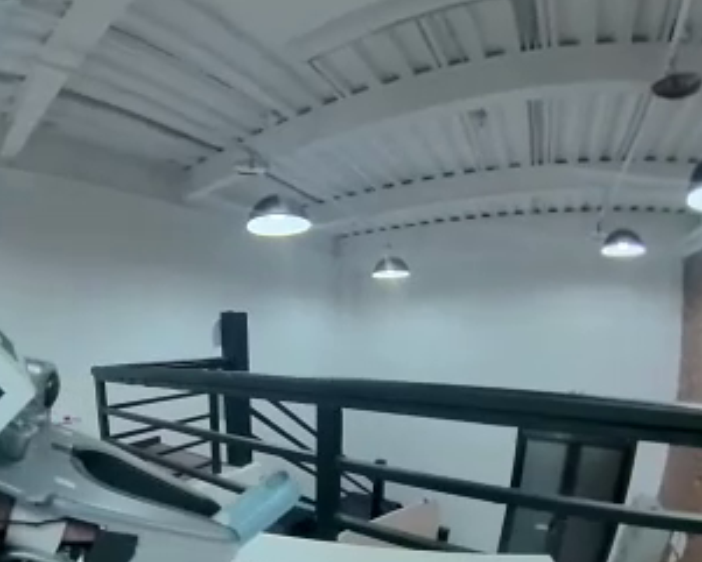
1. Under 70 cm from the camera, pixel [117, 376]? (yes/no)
no
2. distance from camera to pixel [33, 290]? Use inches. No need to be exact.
91 in
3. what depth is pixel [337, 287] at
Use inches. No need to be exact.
263 in
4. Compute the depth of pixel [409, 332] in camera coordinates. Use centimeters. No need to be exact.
643 cm
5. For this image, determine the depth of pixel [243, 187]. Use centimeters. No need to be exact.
447 cm
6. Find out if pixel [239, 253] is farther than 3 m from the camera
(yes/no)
yes
